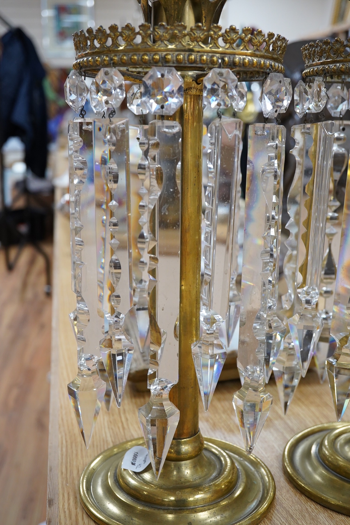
1. Planning a pinch grasp on the faceted octagonal crystal button at 162,91: how wide is it? Use a full sentence.
A grasp on the faceted octagonal crystal button at 162,91 requires a jaw opening of about 26 mm.
2. Which object is longer along its longest side, the long rectangular crystal prism at 258,278 or the brass column at 189,263? Use a full sentence.
Comparing the real dimensions of the long rectangular crystal prism at 258,278 and the brass column at 189,263, the bigger is the brass column.
3. How long is the pointed crystal spear drop at 162,291, measured along its longest visible side? Use a full sentence.
The longest side of the pointed crystal spear drop at 162,291 is approximately 213 mm.
4. Tell me the distance between the long rectangular crystal prism at 258,278 and the brass column at 189,263. Use a full sentence.
From the long rectangular crystal prism at 258,278 to the brass column at 189,263 it is 54 mm.
